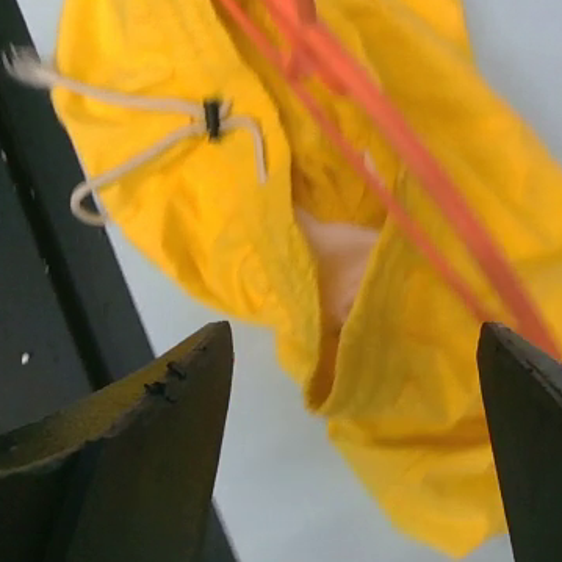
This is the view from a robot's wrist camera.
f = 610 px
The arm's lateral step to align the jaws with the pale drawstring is 22.5 cm left.
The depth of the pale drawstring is 40.3 cm.
